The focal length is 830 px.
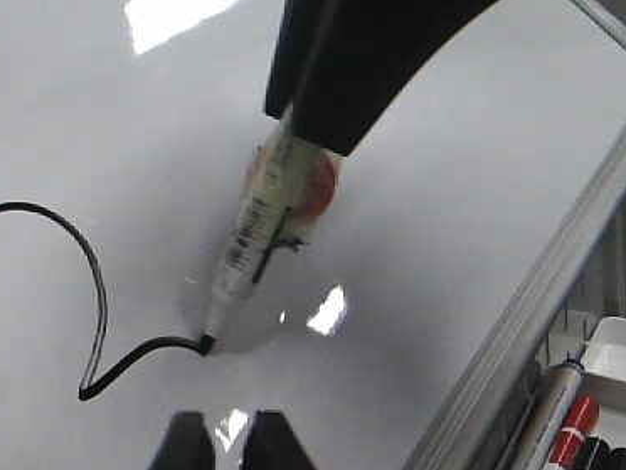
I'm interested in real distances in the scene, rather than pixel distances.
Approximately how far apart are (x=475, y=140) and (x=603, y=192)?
7.9 cm

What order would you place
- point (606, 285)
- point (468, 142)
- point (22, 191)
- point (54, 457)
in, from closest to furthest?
point (54, 457), point (22, 191), point (468, 142), point (606, 285)

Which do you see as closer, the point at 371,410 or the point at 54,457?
the point at 54,457

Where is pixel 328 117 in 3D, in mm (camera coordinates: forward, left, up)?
(250, -5, 35)

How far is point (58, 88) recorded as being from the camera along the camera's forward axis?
0.297 m

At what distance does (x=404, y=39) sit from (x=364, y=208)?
123 millimetres

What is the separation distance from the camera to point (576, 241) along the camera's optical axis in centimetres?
41.4

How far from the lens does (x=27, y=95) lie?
0.946 ft

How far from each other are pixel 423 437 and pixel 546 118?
0.229 meters

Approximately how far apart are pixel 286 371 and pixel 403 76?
0.358 ft

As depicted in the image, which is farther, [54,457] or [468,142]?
[468,142]

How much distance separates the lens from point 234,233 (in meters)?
0.268

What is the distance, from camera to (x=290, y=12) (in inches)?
10.22

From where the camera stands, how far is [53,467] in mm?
231

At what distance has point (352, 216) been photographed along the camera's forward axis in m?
0.348

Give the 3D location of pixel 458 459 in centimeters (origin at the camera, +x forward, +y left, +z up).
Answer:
(30.7, -5.2, -8.0)

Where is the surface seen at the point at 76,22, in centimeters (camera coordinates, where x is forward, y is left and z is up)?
(31.9, 9.3, 8.3)

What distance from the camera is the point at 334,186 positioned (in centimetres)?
29.0

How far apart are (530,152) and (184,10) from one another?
197mm

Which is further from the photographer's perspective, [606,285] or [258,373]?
[606,285]

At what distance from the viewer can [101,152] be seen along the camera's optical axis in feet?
0.964

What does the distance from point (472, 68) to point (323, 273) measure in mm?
187

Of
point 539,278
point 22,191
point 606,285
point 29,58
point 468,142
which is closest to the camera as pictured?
point 22,191
